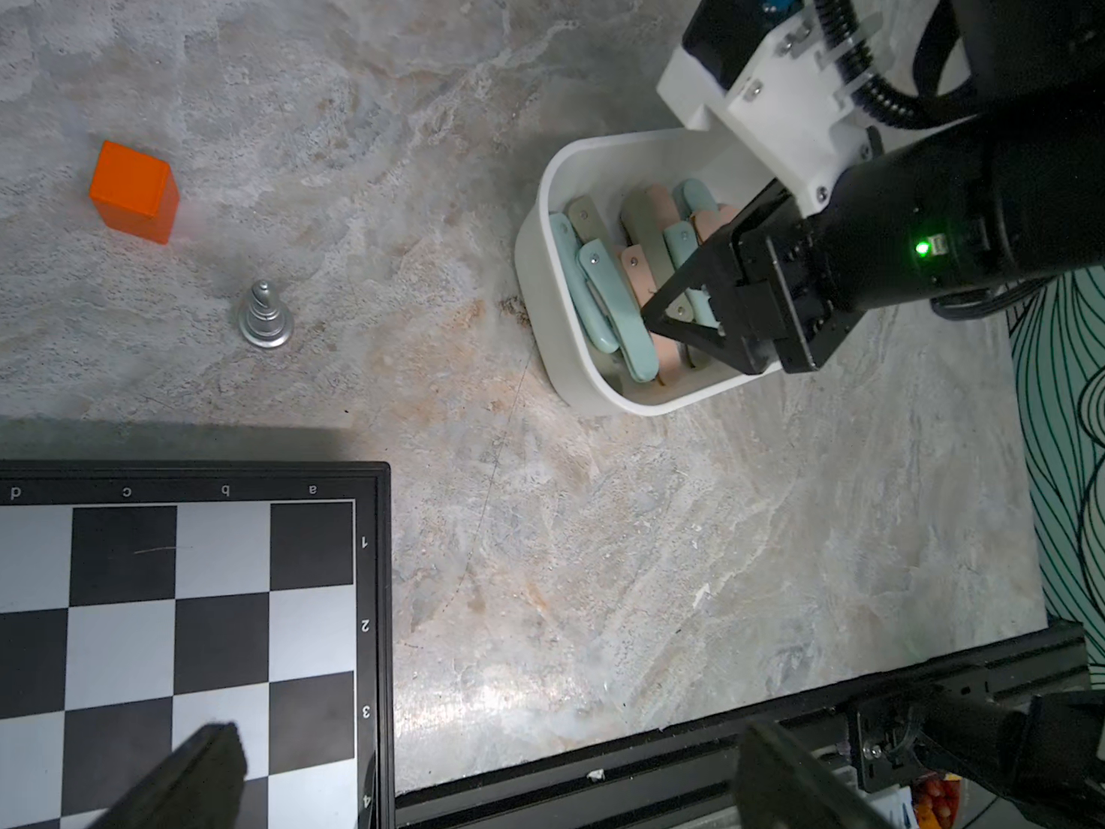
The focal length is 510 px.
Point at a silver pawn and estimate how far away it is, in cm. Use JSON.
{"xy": [264, 322], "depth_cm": 26.8}
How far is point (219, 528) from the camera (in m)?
0.235
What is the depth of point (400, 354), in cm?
31.5
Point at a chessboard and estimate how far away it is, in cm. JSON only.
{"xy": [24, 619], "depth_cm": 20.6}
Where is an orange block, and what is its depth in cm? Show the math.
Position in the image: (134, 188)
Endpoints: (123, 230), (147, 155)
Span in pixels = √((147 − 123)² + (230 − 155)²) = 79 px
Real span ≈ 3.7 cm
Depth = focal length × real span / span in pixels = 510 × 3.7 / 79 = 23.9 cm
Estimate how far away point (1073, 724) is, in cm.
36.6
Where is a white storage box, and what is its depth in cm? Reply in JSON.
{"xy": [609, 165], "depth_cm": 33.2}
